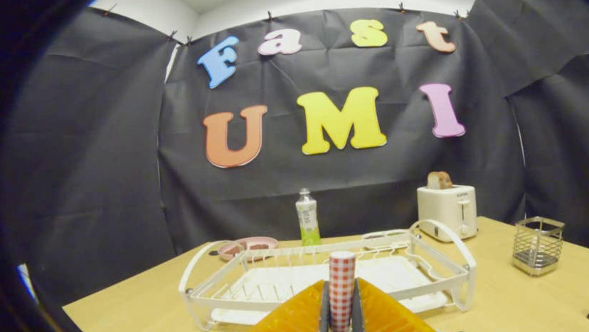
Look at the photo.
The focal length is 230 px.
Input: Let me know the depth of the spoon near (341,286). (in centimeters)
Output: 10.2 cm
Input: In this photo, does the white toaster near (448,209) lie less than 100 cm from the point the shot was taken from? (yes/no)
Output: yes
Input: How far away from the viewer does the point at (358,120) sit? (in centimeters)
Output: 90.1 cm
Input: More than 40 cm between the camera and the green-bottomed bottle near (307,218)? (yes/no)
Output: yes
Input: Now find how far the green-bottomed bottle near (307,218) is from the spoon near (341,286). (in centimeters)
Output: 55.2 cm
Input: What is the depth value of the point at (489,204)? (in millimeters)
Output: 743 mm
